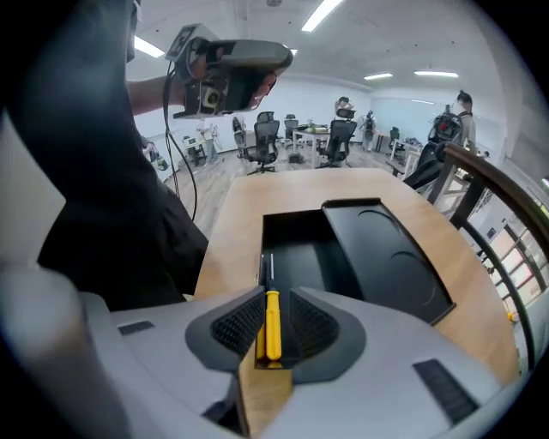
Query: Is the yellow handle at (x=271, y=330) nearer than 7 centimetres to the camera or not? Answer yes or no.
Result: no
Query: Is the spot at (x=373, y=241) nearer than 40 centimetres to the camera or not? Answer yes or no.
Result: yes
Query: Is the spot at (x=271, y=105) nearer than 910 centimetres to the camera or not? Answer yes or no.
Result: yes
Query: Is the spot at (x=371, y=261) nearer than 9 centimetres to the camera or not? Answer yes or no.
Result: no
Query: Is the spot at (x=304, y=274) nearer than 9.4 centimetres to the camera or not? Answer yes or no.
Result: no
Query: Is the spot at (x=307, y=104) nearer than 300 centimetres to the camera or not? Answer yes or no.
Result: no
